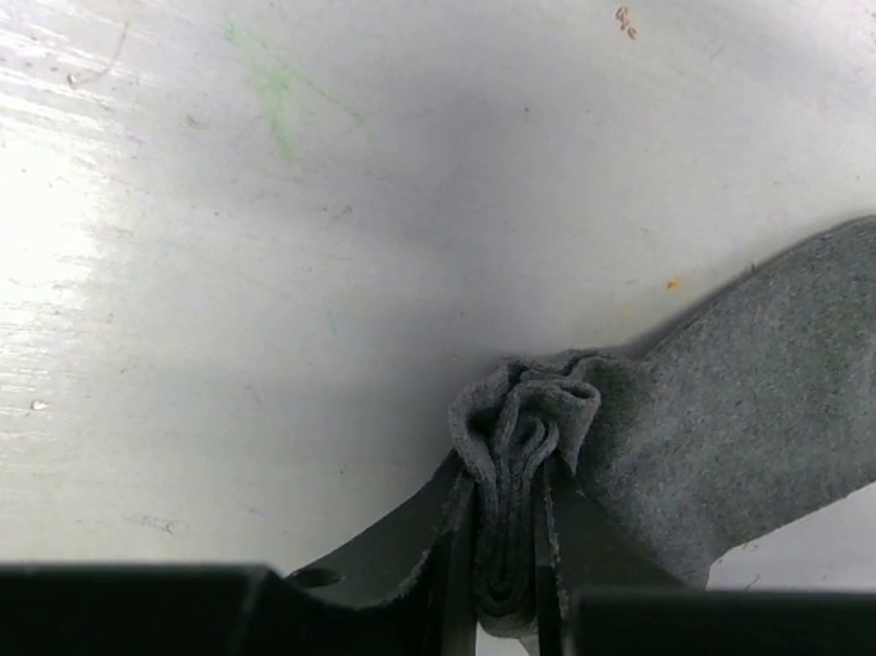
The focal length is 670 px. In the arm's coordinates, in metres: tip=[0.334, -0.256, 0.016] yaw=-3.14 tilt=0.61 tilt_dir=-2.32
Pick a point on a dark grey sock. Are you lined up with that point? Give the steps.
Dark grey sock: pixel (798, 391)
Spot straight below the gripper: (513, 456)
Error right in the image ≈ 0.084 m
Error up in the image ≈ -0.001 m
Image right, in the arm's axes = (cos(yaw), sin(yaw)) = (cos(-3.14), sin(-3.14)) = (-1.000, -0.002)
Image up, in the arm's axes = (-sin(yaw), cos(yaw)) = (0.002, -1.000)
Move = error right × image right + error up × image up = 0.084 × (-1.000, -0.002) + (-0.001) × (0.002, -1.000) = (-0.084, 0.001) m
New position = tip + move = (0.334, -0.256) + (-0.084, 0.001) = (0.250, -0.255) m
Length of the move = √((-0.084)² + 0.001²) = 0.084 m
Lined up (within 0.02 m)? 0.084 ≥ 0.02, so no
